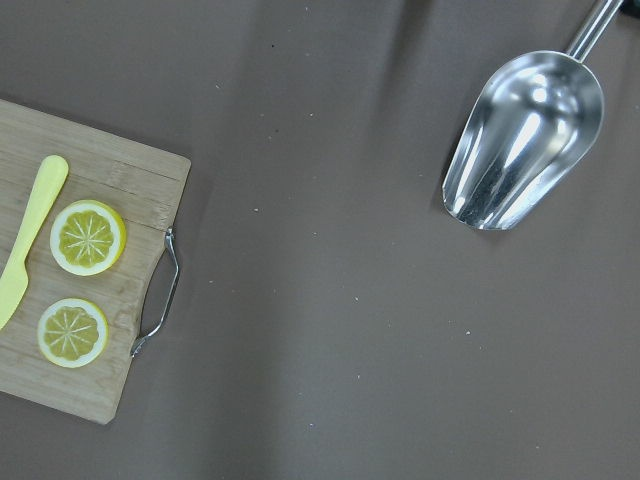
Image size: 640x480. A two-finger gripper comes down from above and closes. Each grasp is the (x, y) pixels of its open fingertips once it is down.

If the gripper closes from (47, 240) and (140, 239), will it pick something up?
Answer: Yes

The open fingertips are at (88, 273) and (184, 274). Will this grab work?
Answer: No

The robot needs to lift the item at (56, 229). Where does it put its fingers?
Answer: [[90, 187], [97, 285]]

